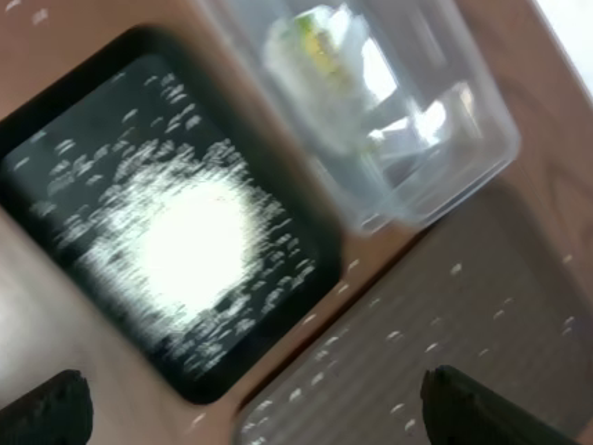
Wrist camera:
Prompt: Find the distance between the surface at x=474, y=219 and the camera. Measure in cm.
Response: 49.9 centimeters

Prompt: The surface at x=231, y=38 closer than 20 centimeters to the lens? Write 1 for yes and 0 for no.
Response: 0

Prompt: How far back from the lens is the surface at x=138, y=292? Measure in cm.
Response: 37.1 centimeters

